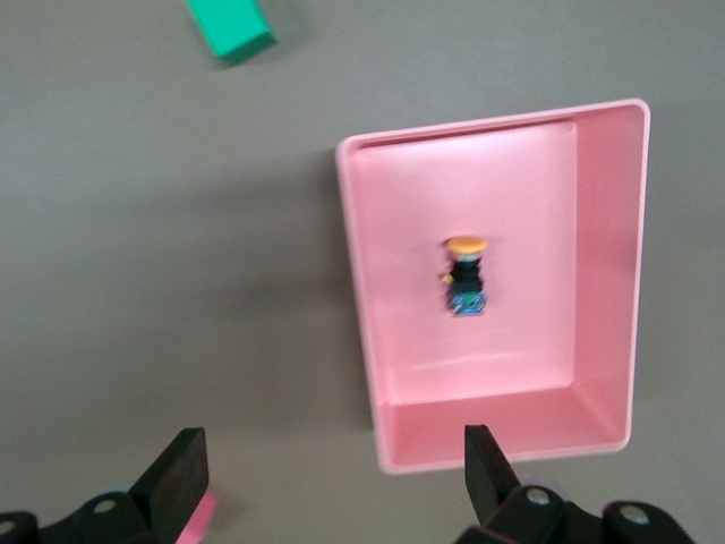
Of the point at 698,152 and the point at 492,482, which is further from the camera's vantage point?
the point at 698,152

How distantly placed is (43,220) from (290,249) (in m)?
0.268

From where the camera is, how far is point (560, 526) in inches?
3.73

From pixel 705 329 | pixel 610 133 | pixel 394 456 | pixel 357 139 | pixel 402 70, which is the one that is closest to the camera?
pixel 357 139

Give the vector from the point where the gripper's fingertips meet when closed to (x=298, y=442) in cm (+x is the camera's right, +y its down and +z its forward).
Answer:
(-7.3, 15.1, 38.3)

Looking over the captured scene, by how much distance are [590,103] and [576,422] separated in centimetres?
32.6

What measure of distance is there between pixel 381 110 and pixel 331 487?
0.464 metres

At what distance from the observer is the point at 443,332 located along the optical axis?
500 mm

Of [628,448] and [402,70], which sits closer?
[402,70]

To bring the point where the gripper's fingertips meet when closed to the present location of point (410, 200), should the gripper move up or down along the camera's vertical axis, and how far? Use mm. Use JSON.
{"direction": "up", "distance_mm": 136}

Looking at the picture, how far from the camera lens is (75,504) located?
580 millimetres

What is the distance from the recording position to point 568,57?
414 millimetres

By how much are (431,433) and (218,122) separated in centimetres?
39.4

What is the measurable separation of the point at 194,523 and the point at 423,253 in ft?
1.386

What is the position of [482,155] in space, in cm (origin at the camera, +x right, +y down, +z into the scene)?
(11.8, -11.9, 44.1)

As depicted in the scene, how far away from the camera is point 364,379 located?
52.0cm

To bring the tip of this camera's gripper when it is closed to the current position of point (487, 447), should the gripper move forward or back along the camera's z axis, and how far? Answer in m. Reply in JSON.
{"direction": "back", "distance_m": 0.034}

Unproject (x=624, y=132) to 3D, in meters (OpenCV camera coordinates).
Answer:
(0.218, -0.119, 0.364)

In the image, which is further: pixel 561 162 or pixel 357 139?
pixel 561 162

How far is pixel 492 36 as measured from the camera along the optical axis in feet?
1.346

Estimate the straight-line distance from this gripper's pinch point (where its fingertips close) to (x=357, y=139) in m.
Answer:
0.249

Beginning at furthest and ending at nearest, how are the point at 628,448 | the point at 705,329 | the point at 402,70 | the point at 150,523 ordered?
the point at 628,448 → the point at 705,329 → the point at 402,70 → the point at 150,523

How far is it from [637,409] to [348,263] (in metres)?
0.394

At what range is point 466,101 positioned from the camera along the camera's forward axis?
428 mm

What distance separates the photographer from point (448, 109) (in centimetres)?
43.0

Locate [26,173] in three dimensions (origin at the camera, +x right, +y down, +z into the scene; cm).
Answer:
(-35.4, -10.4, 45.3)

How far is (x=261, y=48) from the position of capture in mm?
402
